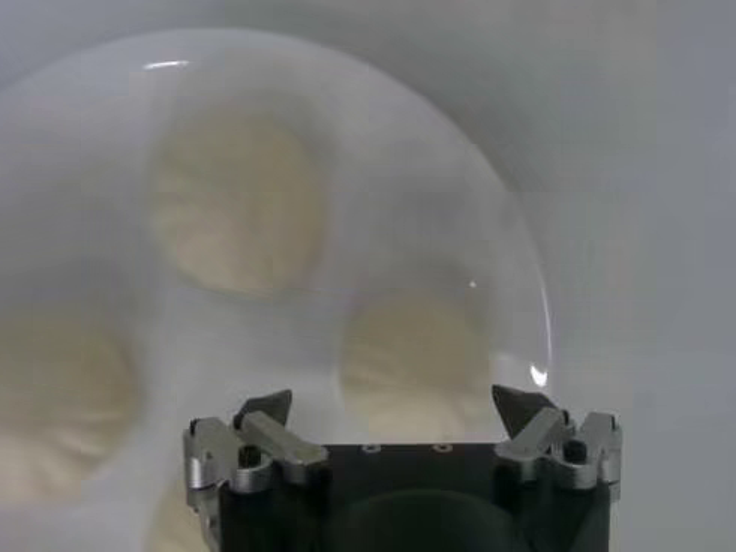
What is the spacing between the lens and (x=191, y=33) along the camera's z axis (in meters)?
0.213

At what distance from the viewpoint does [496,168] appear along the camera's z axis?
0.277 meters

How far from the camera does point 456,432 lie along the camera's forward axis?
0.270 meters

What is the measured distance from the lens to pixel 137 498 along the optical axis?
0.234 meters

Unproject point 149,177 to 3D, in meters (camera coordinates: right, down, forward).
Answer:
(-0.098, -0.044, 0.223)

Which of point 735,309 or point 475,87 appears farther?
point 735,309

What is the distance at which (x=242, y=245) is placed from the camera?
0.784ft

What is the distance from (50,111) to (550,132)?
250 mm

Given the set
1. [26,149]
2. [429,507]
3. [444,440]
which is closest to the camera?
[429,507]

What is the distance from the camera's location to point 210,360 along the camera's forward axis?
0.240 meters

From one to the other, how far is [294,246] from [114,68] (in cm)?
10.7

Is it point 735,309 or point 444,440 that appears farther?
point 735,309

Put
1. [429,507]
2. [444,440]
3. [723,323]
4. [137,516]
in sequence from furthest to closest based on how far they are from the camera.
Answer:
[723,323] > [444,440] > [137,516] > [429,507]

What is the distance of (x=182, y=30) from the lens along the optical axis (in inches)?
9.24

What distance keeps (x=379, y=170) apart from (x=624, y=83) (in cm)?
16.7

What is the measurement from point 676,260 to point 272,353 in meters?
0.257

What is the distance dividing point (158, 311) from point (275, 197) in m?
0.077

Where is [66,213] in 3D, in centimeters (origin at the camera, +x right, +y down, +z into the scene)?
(-13.1, -2.7, 21.5)

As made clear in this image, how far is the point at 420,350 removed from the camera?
0.866ft

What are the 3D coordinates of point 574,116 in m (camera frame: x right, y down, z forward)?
(0.121, -0.093, 0.288)

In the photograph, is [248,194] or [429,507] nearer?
[429,507]

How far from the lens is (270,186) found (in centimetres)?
23.8

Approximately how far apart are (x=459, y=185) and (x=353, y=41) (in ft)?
0.301
